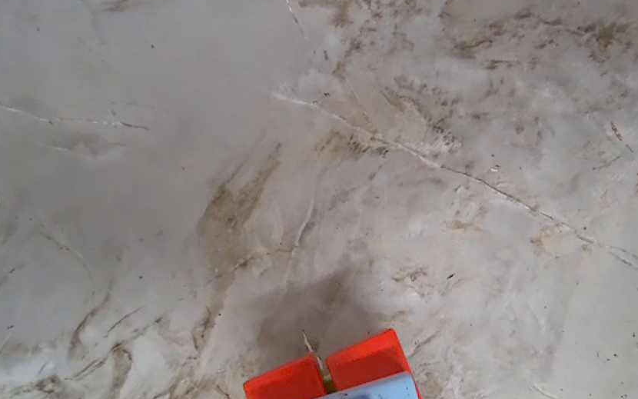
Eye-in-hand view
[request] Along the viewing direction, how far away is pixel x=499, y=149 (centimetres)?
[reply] 25.7 centimetres
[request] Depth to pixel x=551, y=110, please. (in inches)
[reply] 10.2 inches
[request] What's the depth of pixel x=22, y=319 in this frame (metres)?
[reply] 0.249 metres
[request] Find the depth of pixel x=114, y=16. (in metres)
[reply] 0.279 metres
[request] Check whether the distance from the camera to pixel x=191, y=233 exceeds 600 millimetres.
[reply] no
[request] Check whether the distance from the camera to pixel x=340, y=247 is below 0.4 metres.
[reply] yes
